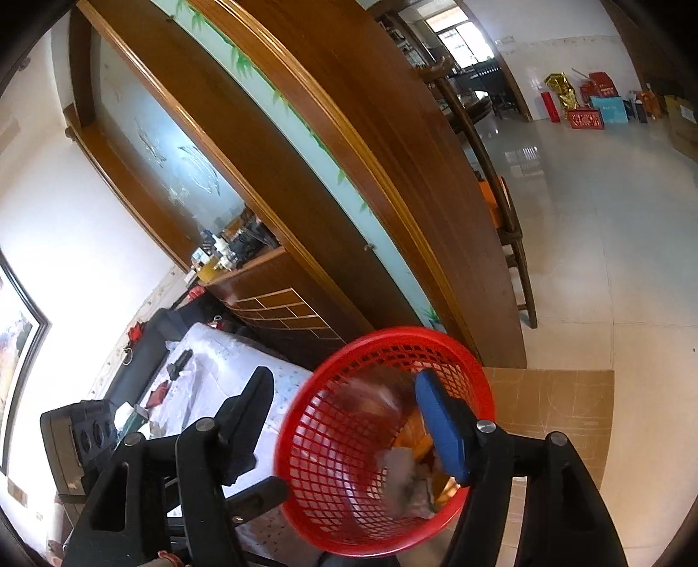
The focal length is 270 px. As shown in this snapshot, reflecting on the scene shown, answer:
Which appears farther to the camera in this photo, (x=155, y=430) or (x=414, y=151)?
(x=155, y=430)

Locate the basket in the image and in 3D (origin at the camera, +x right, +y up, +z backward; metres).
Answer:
(332, 489), at (-0.013, -0.206, -0.243)

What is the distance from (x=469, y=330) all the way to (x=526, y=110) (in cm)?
371.8

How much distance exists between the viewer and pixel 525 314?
1.00m

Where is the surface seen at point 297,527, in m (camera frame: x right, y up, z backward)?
(-0.039, -0.189, -0.161)

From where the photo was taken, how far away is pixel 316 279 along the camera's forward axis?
577 millimetres

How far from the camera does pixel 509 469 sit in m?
0.05

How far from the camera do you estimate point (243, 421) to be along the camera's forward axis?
0.08m

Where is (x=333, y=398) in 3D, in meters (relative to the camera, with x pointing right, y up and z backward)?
(-0.013, -0.111, -0.292)

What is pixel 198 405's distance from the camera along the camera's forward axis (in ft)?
1.63

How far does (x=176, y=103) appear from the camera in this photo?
31.1cm

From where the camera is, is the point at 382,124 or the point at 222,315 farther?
the point at 222,315

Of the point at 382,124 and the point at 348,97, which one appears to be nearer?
the point at 348,97

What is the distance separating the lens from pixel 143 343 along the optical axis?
1.49 metres

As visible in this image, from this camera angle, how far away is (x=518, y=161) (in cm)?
183.8

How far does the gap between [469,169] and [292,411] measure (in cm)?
51.9

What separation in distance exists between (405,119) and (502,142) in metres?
3.03

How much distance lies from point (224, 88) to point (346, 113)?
0.35 meters
